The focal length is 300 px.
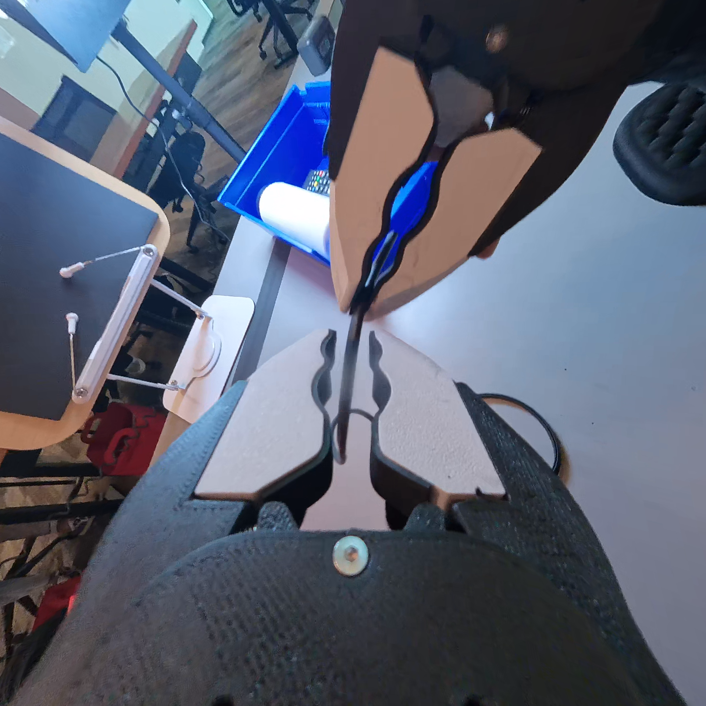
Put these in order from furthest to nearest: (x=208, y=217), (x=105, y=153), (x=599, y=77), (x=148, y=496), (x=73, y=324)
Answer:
(x=208, y=217), (x=105, y=153), (x=73, y=324), (x=599, y=77), (x=148, y=496)

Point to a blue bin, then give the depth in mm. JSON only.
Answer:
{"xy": [282, 153], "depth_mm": 489}

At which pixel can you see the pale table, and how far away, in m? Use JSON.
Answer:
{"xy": [535, 343], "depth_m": 0.264}

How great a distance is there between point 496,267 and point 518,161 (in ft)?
0.72

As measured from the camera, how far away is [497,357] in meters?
0.28

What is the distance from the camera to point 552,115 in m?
0.10

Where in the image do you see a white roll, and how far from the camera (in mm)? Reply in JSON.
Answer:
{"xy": [294, 214], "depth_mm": 399}

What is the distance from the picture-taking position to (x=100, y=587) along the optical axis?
0.05m

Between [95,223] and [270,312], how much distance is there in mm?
237

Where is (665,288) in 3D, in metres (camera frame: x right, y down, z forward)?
(0.242, -0.050, 0.229)

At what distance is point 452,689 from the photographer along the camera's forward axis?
38 millimetres

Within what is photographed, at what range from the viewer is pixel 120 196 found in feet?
1.26

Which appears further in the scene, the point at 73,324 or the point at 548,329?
the point at 73,324

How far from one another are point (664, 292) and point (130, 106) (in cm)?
247.8

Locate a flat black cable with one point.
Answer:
(349, 366)

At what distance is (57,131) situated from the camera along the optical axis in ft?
5.76

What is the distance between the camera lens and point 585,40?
87 mm

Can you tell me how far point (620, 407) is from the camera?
22.1cm

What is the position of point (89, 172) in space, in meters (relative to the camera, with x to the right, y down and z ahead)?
(-0.329, -0.225, 0.369)

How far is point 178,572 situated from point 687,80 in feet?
1.06

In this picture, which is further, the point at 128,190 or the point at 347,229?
the point at 128,190

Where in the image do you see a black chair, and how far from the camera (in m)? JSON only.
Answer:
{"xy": [665, 145], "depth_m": 0.242}
